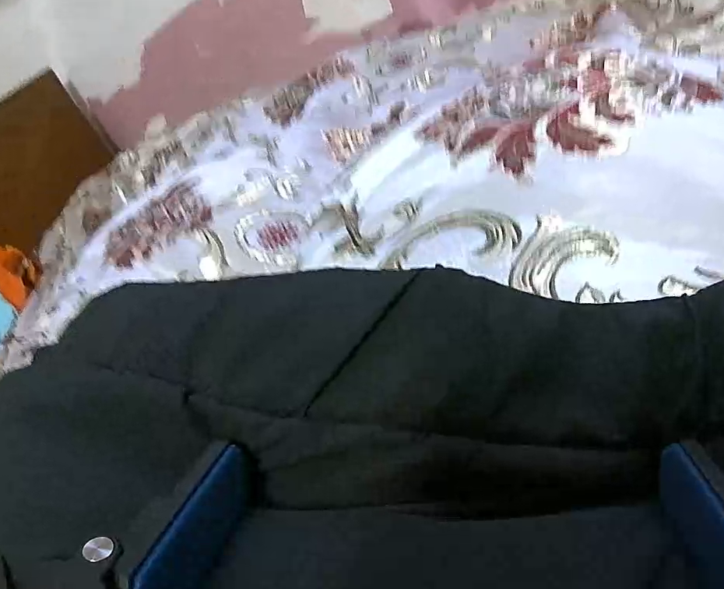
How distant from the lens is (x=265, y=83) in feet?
3.755

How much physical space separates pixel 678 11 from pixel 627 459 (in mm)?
648

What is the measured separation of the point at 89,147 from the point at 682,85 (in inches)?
62.82

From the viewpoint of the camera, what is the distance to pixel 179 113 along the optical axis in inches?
50.79

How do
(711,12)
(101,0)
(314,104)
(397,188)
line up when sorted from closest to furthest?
(397,188)
(711,12)
(314,104)
(101,0)

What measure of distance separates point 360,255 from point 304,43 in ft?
3.183

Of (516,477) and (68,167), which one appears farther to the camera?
(68,167)

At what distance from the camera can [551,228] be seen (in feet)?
0.571

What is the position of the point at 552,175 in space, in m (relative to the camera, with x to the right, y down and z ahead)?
(0.082, -0.053, 0.194)

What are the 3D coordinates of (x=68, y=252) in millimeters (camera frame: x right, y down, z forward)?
(-734, -107, 1021)

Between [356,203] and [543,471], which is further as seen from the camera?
[356,203]

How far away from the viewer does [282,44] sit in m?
1.056

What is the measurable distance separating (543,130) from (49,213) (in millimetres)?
1399

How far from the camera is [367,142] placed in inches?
21.97

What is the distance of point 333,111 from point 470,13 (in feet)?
1.314

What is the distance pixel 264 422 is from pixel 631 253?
0.435 ft

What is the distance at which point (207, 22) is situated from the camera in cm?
106.4

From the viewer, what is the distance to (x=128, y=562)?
0.070 metres

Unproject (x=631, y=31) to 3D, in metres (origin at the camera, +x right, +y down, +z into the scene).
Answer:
(0.236, -0.249, 0.344)

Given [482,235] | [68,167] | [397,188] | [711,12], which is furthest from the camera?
[68,167]

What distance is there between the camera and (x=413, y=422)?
0.113m

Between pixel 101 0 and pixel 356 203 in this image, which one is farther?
pixel 101 0

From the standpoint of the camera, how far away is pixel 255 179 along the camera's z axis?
0.485 meters
